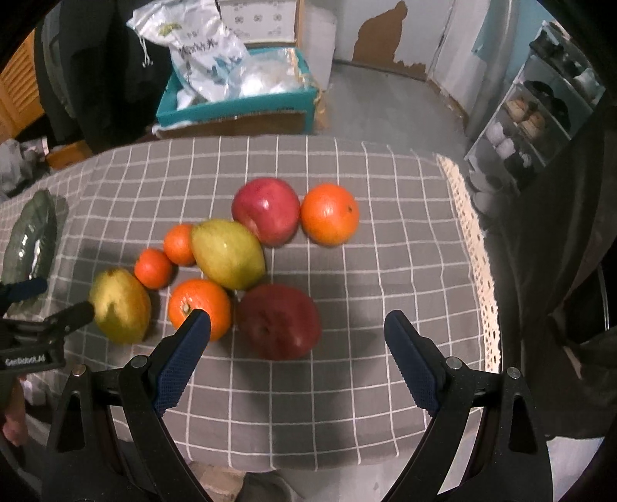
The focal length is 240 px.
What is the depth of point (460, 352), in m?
0.212
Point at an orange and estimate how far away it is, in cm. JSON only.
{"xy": [209, 295], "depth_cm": 19.9}
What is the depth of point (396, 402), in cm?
19.8
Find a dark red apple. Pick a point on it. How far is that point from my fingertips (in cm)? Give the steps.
Where the fingertips would meet: pixel (300, 315), depth ≈ 12.9 cm
Dark red apple: pixel (279, 320), depth ≈ 18.5 cm
Ahead = object depth − fingertip depth = 18.5 − 12.9 = 5.6 cm
Right of the fingertips ≈ -1.6 cm
Down from the fingertips ≈ 2.0 cm
Distance = √(ahead² + right² + down²) = √(5.6² + (-1.6)² + 2.0²) = 6.2 cm
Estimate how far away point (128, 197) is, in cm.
27.7
